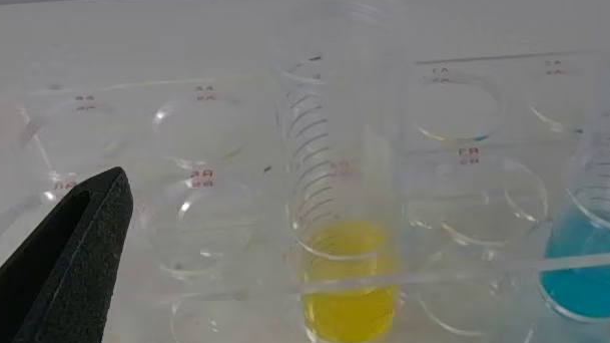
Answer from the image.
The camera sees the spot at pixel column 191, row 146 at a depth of two hundred ninety-three millimetres.
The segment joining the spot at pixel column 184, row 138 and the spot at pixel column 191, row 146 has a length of six millimetres.
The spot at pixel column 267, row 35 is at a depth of three hundred forty-seven millimetres.
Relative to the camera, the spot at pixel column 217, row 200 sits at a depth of two hundred seventy millimetres.
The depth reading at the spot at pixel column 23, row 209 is two hundred seventy-one millimetres.
